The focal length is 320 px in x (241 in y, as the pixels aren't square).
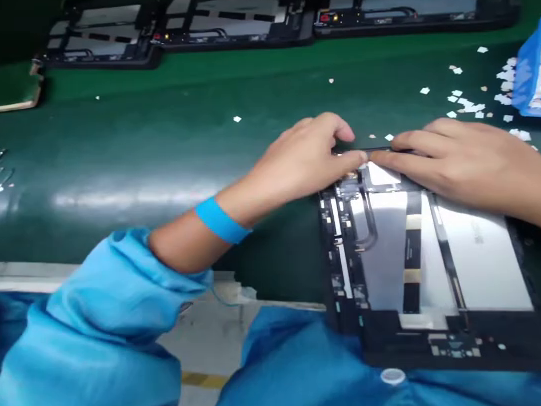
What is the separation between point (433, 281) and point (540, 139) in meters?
0.233

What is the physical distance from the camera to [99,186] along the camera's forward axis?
0.485 metres

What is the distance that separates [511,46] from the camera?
1.093ft

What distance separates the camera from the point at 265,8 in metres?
0.397

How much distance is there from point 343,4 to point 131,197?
0.464 m

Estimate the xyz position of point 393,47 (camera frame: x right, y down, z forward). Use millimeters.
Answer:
(163, -269, 372)

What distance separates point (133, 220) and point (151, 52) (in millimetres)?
344

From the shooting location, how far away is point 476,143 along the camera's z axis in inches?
9.79

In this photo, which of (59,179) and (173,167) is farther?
(59,179)

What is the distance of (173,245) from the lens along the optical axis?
27.6 cm

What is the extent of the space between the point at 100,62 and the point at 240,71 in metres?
0.249

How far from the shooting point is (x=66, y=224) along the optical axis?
1.632 ft

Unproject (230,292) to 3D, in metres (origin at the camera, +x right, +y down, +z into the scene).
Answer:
(-0.048, 0.137, 0.423)

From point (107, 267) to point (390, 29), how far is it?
18.62 inches

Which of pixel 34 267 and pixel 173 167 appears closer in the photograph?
pixel 173 167

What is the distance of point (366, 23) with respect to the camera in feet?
1.186

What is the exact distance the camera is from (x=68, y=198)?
0.500 metres

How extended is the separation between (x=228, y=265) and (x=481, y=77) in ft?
1.428

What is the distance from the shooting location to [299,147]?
0.272m

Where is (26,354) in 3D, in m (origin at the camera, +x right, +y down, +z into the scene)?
(-0.170, 0.134, 0.257)
